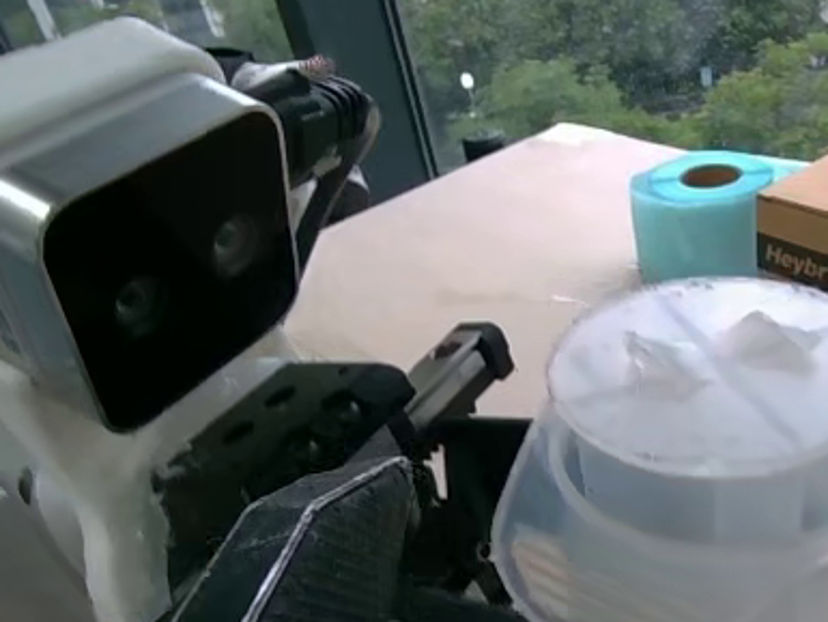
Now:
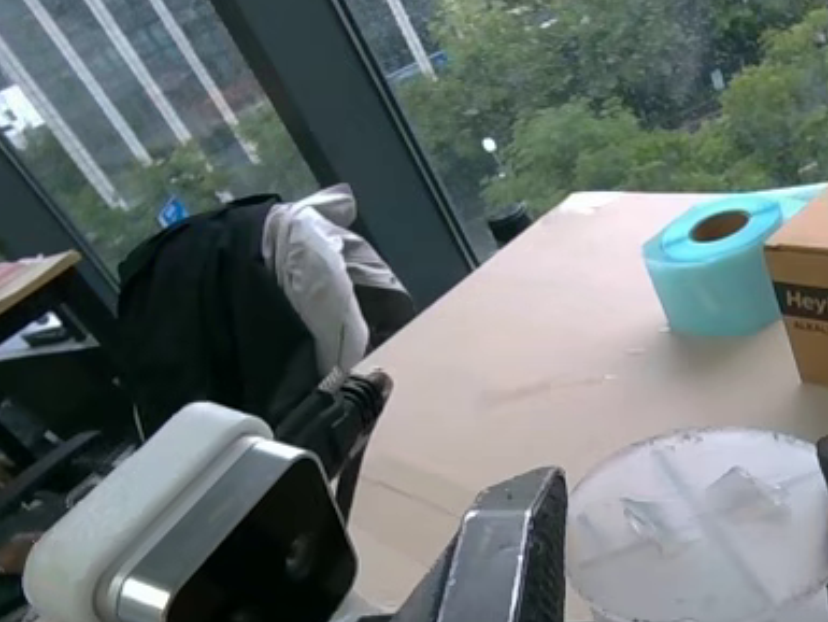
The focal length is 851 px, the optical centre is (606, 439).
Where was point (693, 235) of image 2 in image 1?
[683, 179]
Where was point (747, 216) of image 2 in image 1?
[739, 173]
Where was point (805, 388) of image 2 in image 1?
hidden
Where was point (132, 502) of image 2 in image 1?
moved
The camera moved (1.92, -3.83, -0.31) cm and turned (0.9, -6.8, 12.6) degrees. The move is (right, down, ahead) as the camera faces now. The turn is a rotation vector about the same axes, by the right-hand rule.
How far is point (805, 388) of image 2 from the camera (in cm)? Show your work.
Match in image 1: hidden, so can't triangulate
Depth ≈ 45.2 cm
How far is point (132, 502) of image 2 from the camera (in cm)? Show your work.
Match in image 1: it moved, so can't triangulate
Depth ≈ 14.3 cm
